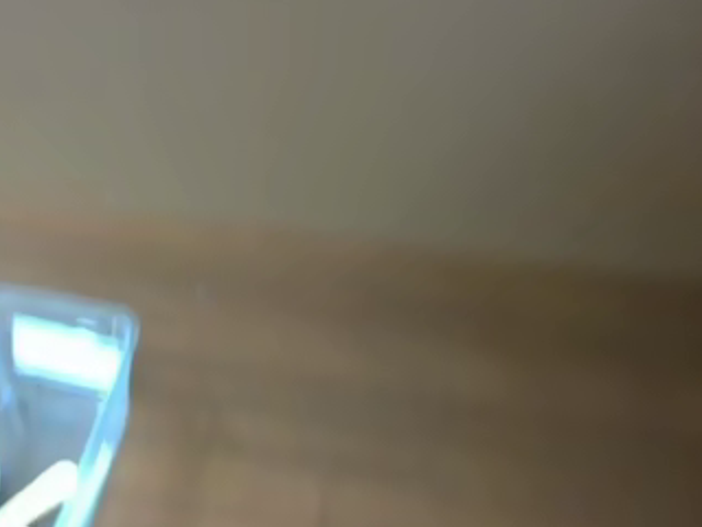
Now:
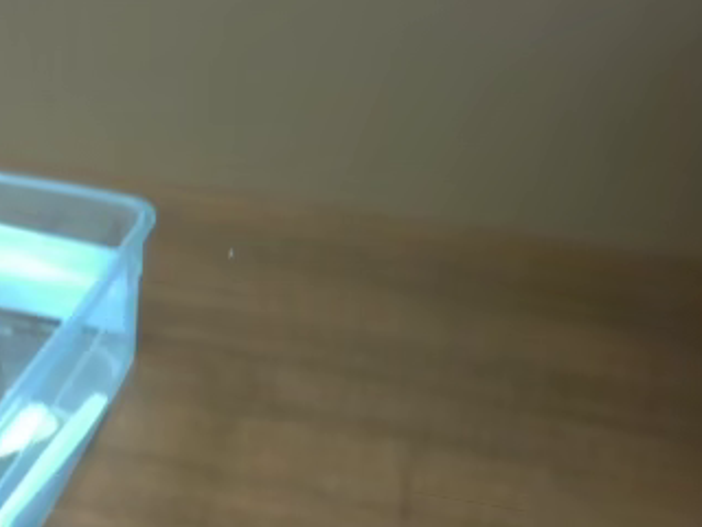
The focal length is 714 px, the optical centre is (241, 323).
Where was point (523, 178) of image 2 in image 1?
[442, 208]
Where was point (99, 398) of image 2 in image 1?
[107, 448]
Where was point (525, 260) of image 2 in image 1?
[441, 276]
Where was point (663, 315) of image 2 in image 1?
[543, 329]
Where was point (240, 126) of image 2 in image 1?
[204, 169]
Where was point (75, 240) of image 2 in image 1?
[83, 328]
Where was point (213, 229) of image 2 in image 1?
[186, 262]
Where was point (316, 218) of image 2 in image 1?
[272, 241]
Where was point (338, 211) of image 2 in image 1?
[290, 232]
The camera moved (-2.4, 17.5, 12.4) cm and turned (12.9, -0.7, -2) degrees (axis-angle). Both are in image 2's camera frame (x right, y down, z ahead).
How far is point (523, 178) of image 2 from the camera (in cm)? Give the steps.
Match in image 1: (442, 208)
Lens distortion: small
Corrected for the turn = (442, 208) rotated by (-12.9, 0.7, 2) degrees = (451, 377)
Parallax in y = 377 − 178 = 199 px
Pixels from centre = 377 − 323 = 54 px
Depth = (focal length × move down − pixels from centre × move ahead) ÷ parallax = (714 × 17.5 − 54 × 12.4) ÷ 199 = (12495 − 669.6) ÷ 199 = 11825.4 ÷ 199 = 59.4 cm
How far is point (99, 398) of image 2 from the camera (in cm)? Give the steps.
Match in image 1: (107, 448)
Lens distortion: small
Corrected for the turn = (107, 448) rotated by (-12.9, 0.7, 2) degrees = (100, 618)
Parallax in y = 618 − 398 = 220 px
Pixels from centre = 618 − 323 = 295 px
Depth = (focal length × move down − pixels from centre × move ahead) ÷ parallax = (714 × 17.5 − 295 × 12.4) ÷ 220 = (12495 − 3658) ÷ 220 = 8837 ÷ 220 = 40.2 cm
